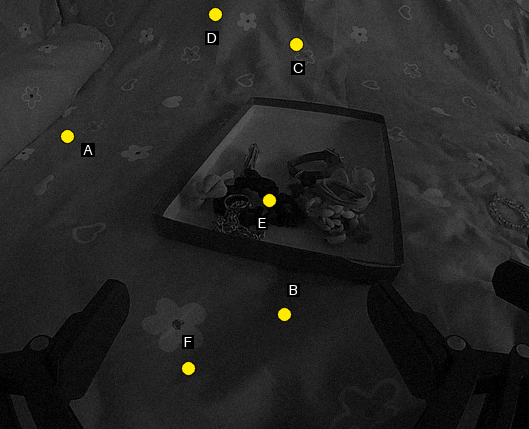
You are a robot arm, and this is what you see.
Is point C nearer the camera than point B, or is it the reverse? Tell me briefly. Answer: Closer: point B
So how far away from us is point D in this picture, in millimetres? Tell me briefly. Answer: Depth: 477 mm.
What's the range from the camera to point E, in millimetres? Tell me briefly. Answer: About 266 mm from the camera.
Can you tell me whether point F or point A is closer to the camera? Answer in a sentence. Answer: Point F is closer to the camera.
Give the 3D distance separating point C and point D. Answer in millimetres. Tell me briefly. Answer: About 182 mm apart.
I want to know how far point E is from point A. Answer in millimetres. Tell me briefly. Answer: About 378 mm.
